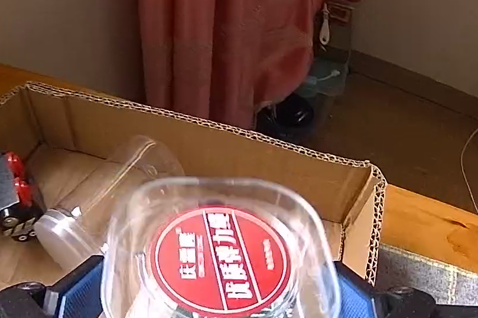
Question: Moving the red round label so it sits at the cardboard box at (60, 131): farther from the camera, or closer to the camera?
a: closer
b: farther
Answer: b

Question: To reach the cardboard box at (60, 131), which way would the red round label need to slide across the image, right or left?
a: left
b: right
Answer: a

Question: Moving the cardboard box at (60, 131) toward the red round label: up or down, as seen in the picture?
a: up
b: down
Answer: b

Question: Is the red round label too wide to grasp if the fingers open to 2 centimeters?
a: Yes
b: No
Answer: a

